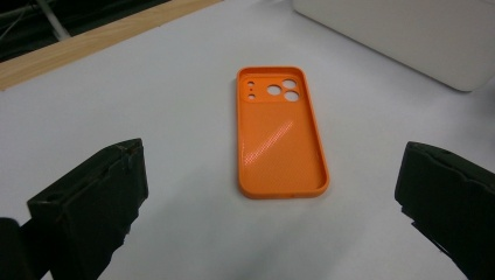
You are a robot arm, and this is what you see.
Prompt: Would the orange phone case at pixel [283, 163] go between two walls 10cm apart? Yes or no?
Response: yes

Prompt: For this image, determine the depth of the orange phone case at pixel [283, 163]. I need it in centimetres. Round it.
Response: Roughly 22cm from the viewpoint.

